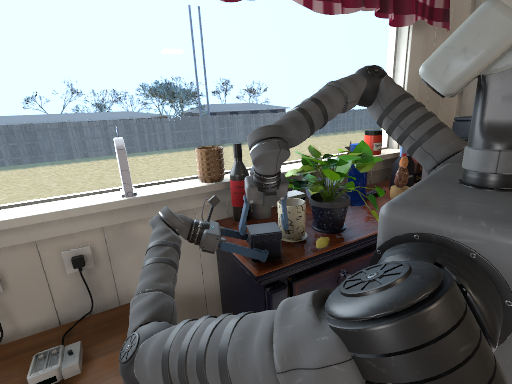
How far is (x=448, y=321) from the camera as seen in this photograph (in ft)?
0.609

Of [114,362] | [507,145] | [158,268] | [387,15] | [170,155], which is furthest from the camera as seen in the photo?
[170,155]

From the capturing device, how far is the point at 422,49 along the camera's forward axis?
152.6cm

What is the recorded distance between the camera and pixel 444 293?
0.633 ft

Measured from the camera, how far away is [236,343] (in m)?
0.284

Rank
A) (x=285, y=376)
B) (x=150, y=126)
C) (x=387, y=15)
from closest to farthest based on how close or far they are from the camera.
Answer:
(x=285, y=376) → (x=387, y=15) → (x=150, y=126)

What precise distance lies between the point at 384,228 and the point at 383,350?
0.494ft

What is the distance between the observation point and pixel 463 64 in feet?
0.854

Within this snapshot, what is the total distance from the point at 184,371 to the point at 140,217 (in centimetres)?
76.8

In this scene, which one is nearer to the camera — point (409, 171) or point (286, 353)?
point (286, 353)

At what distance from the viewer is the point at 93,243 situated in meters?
0.949

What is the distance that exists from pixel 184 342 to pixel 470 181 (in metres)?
0.416

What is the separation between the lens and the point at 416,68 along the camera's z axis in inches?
60.50

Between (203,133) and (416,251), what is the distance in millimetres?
15606

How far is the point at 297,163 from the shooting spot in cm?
135.8

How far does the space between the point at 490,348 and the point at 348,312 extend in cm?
10.5

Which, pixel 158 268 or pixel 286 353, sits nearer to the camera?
pixel 286 353

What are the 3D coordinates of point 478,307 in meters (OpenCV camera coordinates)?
(0.179, 0.093, 0.219)

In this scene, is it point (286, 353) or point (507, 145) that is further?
point (507, 145)

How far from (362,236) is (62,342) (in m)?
0.982

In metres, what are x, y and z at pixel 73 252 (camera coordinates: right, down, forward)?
(-0.615, 0.204, 0.918)

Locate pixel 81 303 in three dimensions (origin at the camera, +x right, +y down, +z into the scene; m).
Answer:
(-0.623, 0.398, 0.973)

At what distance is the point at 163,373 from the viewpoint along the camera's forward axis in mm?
337
